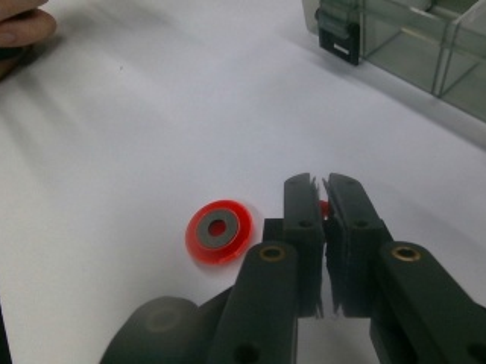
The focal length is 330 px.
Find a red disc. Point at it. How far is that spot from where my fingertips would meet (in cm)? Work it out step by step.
Where the fingertips would meet: pixel (317, 200), depth: about 11.2 cm
Red disc: pixel (219, 229), depth: about 13.8 cm
Forward = object depth - fingertip depth = 13.8 - 11.2 = 2.6 cm
Right of the fingertips: about -3.9 cm
Down from the fingertips: about 1.4 cm
Total distance = sqrt(forward^2 + right^2 + down^2) = sqrt(2.6^2 + (-3.9)^2 + 1.4^2) = 4.9 cm
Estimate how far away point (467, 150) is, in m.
0.145
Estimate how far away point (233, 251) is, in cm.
13.0
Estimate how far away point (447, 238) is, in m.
0.127
